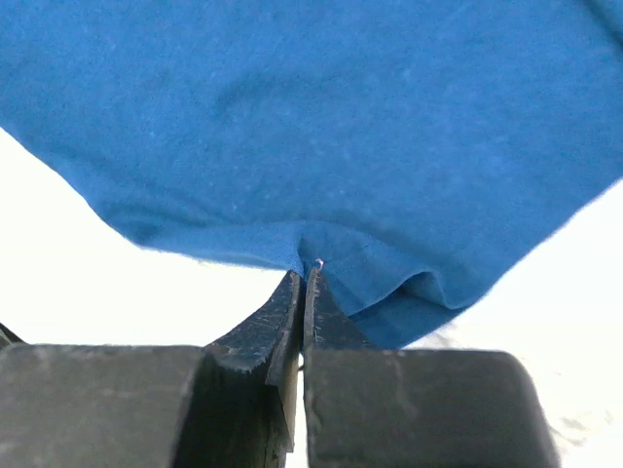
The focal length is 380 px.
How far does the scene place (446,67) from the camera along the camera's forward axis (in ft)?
0.60

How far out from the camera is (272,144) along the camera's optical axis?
0.20 metres

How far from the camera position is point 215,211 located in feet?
0.66

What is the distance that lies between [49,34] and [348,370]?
0.763ft

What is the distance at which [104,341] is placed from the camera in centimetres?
23.1

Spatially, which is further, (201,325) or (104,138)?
(201,325)

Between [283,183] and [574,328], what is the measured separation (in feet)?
0.60

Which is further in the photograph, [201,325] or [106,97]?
[201,325]

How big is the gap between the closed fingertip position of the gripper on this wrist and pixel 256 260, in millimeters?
59

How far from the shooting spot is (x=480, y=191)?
19.5 centimetres

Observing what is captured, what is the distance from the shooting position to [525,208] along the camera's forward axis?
196mm

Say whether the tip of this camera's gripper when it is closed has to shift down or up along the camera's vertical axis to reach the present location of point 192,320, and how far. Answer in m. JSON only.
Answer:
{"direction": "down", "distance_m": 0.033}

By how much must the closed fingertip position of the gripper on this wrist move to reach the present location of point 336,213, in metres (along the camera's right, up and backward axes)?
(0.014, 0.028, -0.052)

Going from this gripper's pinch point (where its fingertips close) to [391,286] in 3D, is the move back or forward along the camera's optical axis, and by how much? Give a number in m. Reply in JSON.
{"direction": "forward", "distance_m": 0.047}

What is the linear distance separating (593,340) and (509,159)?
0.12 meters

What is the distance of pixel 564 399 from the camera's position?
0.23 m

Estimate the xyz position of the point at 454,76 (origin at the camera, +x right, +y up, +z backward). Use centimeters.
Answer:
(6.5, 7.4, -18.2)

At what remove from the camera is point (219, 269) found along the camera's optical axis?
0.21m

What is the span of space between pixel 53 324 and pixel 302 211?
0.555 ft

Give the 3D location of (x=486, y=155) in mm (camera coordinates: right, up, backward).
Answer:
(84, 38, -191)

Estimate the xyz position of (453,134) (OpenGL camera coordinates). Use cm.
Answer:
(6.7, 4.8, -18.9)

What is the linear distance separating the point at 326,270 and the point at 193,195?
80mm

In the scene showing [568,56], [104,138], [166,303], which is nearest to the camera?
[568,56]

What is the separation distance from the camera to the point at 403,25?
178 millimetres

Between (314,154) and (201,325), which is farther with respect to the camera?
(201,325)

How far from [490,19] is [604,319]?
17.1 cm

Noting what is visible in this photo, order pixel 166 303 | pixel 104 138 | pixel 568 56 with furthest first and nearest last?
1. pixel 166 303
2. pixel 104 138
3. pixel 568 56
